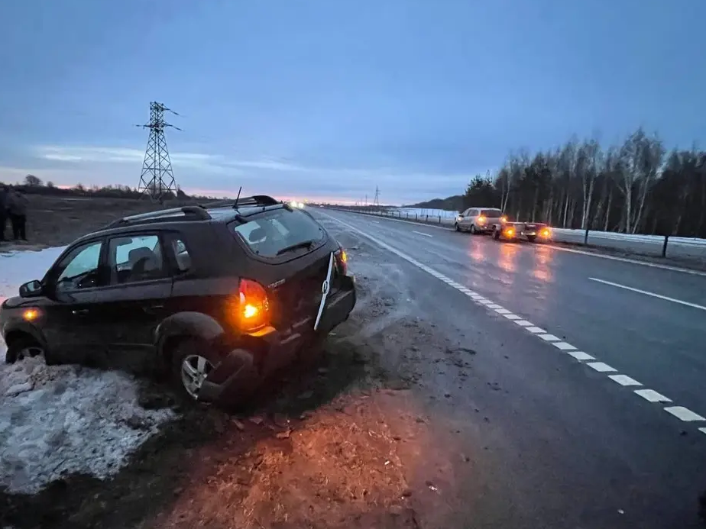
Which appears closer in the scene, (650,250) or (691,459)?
(691,459)

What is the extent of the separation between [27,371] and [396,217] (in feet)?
230

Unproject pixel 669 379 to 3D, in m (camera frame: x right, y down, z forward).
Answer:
(3.43, 1.25, 5.24)

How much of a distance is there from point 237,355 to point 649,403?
3890 millimetres

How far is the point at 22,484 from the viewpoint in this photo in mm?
3073

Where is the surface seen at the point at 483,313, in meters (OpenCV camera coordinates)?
(2.31, 0.87, 8.48)

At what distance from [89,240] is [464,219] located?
33104 millimetres

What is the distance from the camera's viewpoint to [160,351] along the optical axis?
14.0 feet

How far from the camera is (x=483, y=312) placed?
336 inches

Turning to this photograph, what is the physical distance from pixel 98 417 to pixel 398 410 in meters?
2.60

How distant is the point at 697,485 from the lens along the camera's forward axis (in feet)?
10.7

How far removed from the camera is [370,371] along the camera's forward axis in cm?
539

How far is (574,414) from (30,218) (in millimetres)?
31000

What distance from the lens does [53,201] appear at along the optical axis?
145 feet

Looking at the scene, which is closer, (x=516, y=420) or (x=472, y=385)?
(x=516, y=420)

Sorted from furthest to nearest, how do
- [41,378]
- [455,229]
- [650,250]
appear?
[455,229], [650,250], [41,378]

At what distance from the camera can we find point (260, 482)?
3.17 m

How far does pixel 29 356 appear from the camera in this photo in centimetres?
517

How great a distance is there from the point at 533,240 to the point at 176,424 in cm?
2718

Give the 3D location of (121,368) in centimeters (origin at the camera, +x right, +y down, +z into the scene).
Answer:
(-229, 103, 463)

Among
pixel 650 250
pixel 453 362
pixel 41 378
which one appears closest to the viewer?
pixel 41 378

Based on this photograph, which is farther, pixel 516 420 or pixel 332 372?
pixel 332 372

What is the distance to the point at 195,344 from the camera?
4.16 metres
